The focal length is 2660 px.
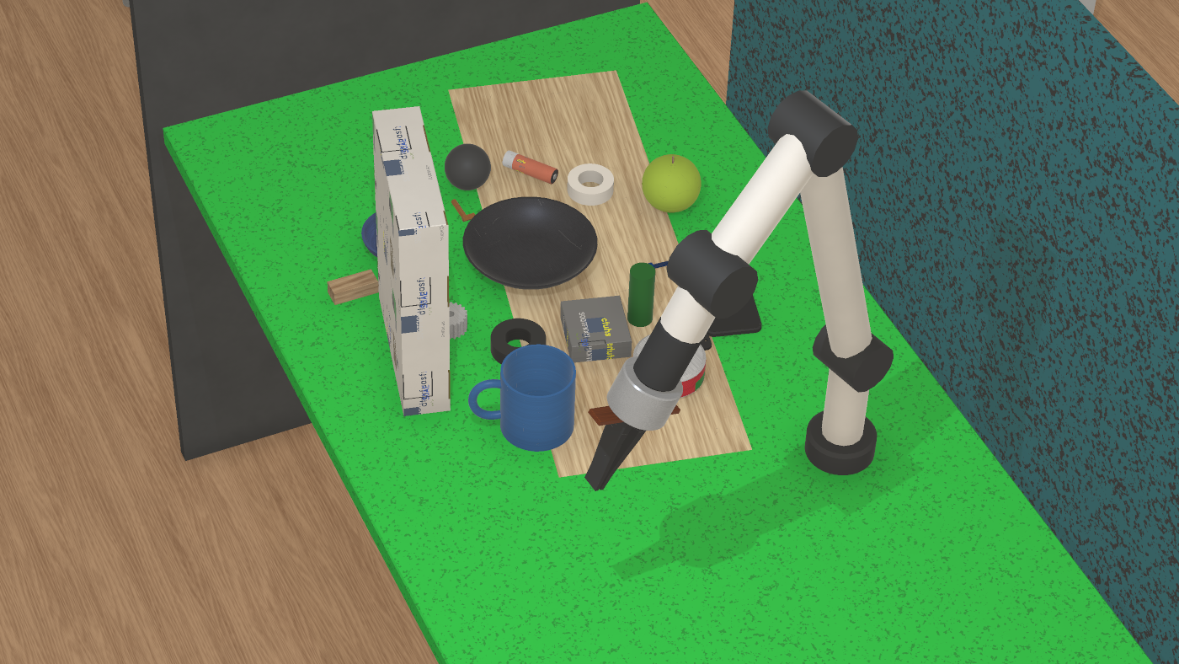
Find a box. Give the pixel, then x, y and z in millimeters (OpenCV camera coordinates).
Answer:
(412, 259), at (-193, -78, 2890)

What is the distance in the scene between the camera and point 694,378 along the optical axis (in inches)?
121.12

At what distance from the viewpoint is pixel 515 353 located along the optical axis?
118.76 inches

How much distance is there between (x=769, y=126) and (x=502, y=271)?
2.238 feet

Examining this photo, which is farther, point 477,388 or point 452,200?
point 452,200

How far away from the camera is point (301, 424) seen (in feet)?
12.979

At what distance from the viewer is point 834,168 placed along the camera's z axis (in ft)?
8.602

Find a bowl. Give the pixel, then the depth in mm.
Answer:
(530, 243), 3269 mm

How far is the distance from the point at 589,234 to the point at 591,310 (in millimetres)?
136

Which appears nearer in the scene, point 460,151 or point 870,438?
point 870,438

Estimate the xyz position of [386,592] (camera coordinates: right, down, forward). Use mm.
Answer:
(-286, 366, 3734)

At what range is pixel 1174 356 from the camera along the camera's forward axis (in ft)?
9.497

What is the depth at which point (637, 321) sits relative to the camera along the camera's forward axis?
316.8 centimetres

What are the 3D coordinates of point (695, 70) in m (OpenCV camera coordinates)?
(0.140, -0.347, 3.527)

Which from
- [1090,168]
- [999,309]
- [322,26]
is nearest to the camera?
[1090,168]

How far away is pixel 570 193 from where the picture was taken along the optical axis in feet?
10.932

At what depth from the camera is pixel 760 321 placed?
317.6 centimetres

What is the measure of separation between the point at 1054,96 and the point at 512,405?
700 mm

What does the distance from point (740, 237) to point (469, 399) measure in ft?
1.800
